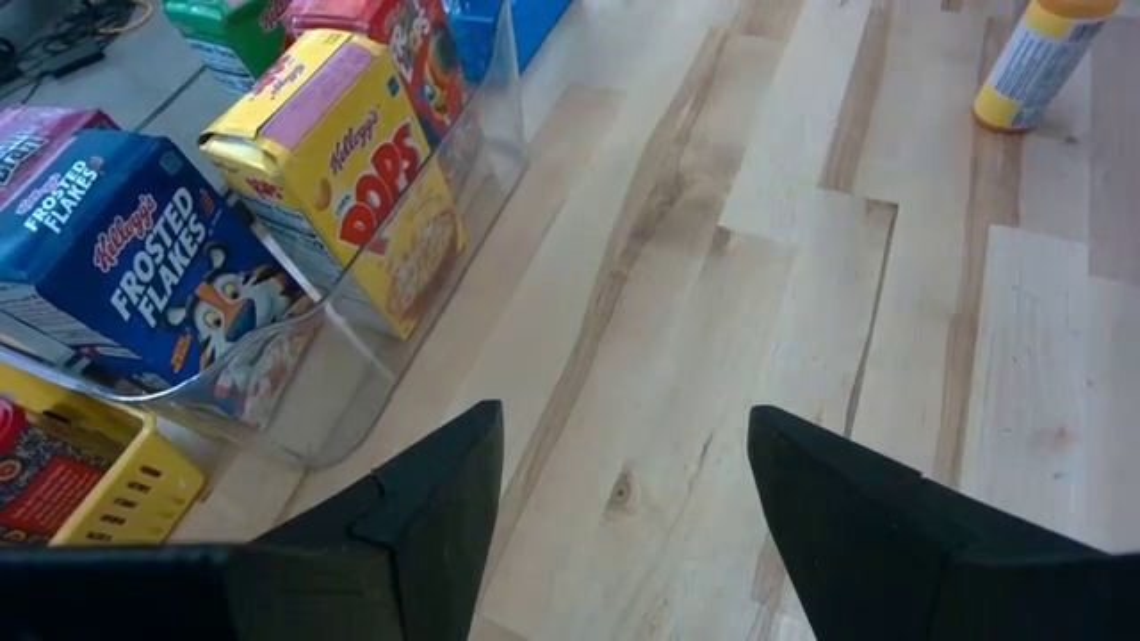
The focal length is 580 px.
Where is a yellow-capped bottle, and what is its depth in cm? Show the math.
Location: (1044, 64)
Opposite edges: (1010, 35), (1069, 75)
Size in pixels = √((1069 - 1010)² + (75 - 35)²) = 71 px
Physical size ≈ 3.6 cm
Distance = focal length · physical size / size in pixels = 580 · 3.6 / 71 = 29.4 cm
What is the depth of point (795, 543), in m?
0.089
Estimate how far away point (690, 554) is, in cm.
23.3
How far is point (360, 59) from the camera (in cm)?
22.0
